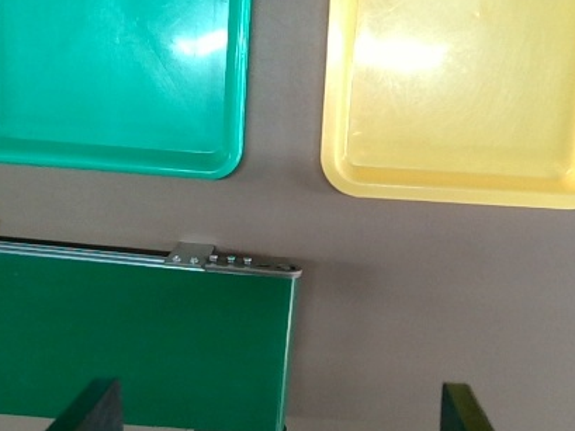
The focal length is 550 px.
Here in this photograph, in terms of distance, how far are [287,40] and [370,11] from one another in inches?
3.08

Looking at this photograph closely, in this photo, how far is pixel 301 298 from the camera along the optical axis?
0.539 meters

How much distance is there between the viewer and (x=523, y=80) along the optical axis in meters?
0.482

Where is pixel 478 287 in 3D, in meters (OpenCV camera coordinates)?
(0.189, 0.071, 0.528)

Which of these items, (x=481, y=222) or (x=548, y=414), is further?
(x=548, y=414)

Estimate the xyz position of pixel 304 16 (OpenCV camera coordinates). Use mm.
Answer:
(15, -179, 481)

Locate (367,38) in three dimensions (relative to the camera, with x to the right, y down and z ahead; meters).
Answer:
(0.072, -0.160, 0.481)

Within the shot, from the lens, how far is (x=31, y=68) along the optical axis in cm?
50.1

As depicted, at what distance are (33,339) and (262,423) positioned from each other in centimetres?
21.2

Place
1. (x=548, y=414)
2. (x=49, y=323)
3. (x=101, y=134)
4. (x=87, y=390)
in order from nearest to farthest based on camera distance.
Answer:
1. (x=87, y=390)
2. (x=49, y=323)
3. (x=101, y=134)
4. (x=548, y=414)

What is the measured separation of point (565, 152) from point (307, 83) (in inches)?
9.91

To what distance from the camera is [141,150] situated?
1.666 feet

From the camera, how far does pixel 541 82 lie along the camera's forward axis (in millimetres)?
481

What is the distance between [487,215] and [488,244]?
3.0 cm

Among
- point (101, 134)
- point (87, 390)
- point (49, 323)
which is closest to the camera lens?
point (87, 390)

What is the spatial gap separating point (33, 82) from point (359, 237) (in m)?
0.333

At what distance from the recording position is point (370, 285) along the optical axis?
1.748ft

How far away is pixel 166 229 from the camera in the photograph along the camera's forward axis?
0.530 metres

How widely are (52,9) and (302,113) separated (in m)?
0.241

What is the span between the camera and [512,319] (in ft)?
1.752

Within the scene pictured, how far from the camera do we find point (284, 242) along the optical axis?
0.527 meters

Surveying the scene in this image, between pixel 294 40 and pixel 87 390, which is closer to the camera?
pixel 87 390
